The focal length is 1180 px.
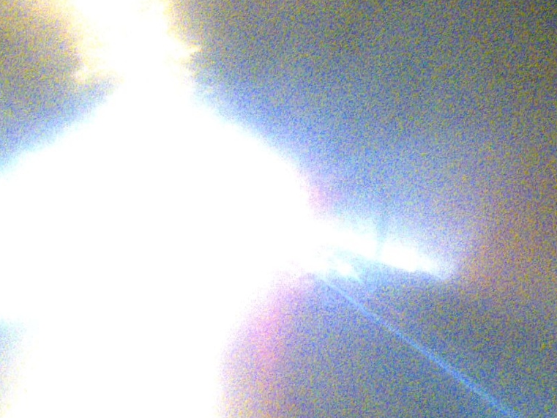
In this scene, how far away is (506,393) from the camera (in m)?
9.49

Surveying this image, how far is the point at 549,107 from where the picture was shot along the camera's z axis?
13998mm

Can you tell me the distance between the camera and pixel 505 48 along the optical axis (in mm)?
14965

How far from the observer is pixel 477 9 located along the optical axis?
16.3m

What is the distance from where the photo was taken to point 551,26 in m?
13.5

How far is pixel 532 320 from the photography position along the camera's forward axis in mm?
13573

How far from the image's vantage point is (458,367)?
429 inches

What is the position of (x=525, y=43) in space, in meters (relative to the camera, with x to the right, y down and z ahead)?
(3.01, -1.92, 14.48)

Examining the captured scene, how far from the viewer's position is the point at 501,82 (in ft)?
52.9

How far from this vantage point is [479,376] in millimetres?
10475

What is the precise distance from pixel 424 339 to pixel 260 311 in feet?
47.5

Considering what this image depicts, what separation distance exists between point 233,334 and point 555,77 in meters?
14.9

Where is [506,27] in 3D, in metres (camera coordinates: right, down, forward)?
(2.87, -2.19, 15.02)

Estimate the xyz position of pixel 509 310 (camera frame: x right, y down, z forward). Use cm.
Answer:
(283, 118, 1456)
